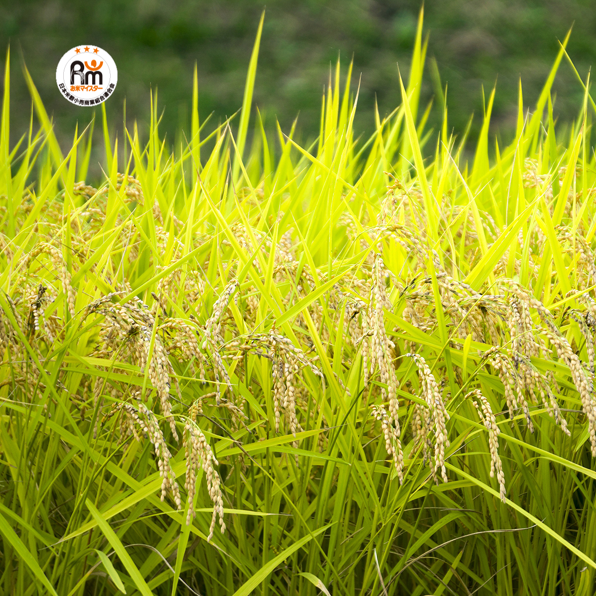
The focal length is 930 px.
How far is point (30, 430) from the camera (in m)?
0.952
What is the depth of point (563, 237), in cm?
110.6
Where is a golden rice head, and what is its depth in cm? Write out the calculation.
Location: (432, 417)
Endpoints: (422, 356), (443, 480)
Size in pixels = sqrt((443 - 422)^2 + (480 - 356)^2) = 126 px
Actual size: about 11.5 cm
Depth = focal length * actual size / size in pixels = 930 * 11.5 / 126 = 84.9 cm
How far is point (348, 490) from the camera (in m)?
0.988
